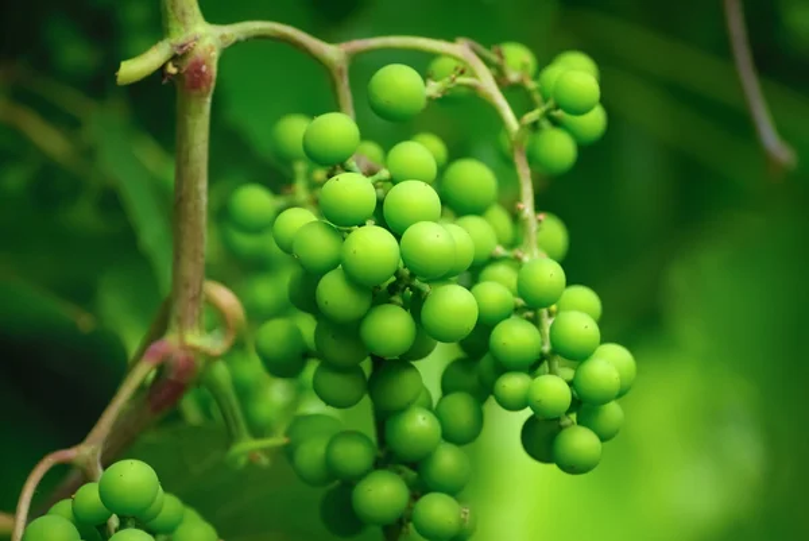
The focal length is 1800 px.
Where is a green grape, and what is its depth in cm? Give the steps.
Position in the image: (370, 255)
Edge pixels: (368, 286), (371, 225)
Size in the image = √((371 - 368)² + (286 - 225)²) = 61 px
Actual size ≈ 1.1 cm
Depth = focal length × actual size / size in the image = 1800 × 1.1 / 61 = 32.5 cm
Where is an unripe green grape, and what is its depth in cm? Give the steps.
Position in the image: (128, 487)
Edge pixels: (100, 497), (157, 476)
Size in the image = √((157 - 100)² + (497 - 476)²) = 61 px
Actual size ≈ 1.1 cm
Depth = focal length × actual size / size in the image = 1800 × 1.1 / 61 = 32.5 cm
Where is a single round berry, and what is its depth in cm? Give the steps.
Position in the image: (397, 92)
Edge pixels: (368, 84), (426, 101)
Size in the image = √((426 - 368)² + (101 - 84)²) = 60 px
Actual size ≈ 1.2 cm
Depth = focal length × actual size / size in the image = 1800 × 1.2 / 60 = 36.0 cm
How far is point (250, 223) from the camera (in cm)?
39.0
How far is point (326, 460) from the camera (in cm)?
34.9
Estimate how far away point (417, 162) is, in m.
0.34
